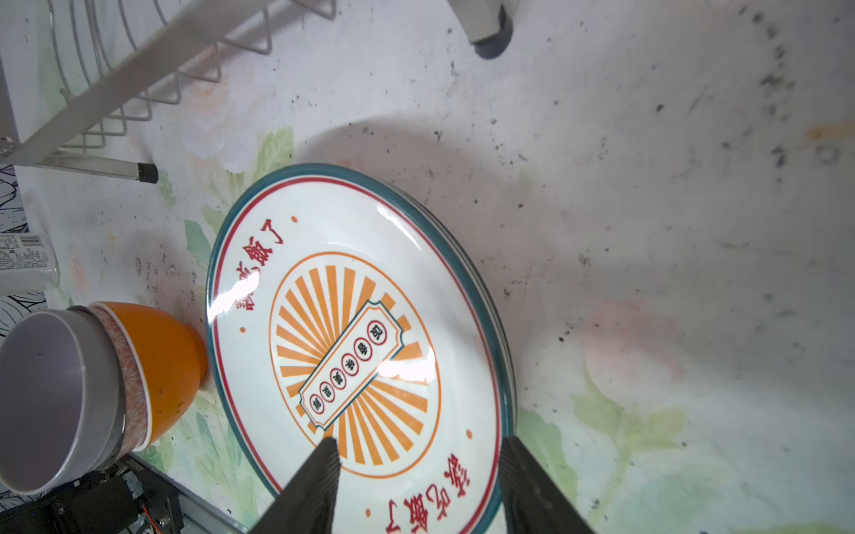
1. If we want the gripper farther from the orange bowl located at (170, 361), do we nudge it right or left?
Right.
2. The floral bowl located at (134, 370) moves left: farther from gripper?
Yes.
